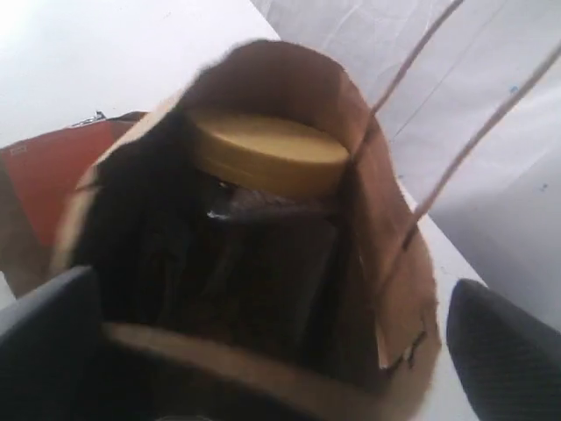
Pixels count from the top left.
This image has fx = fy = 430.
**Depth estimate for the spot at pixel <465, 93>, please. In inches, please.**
24.0 inches

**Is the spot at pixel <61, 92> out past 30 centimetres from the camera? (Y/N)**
Y

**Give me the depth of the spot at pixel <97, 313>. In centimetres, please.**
11.7 centimetres

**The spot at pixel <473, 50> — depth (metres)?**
0.580 metres

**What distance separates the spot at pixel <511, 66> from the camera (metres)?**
0.541 metres

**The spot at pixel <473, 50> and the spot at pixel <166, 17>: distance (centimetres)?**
43.0 centimetres

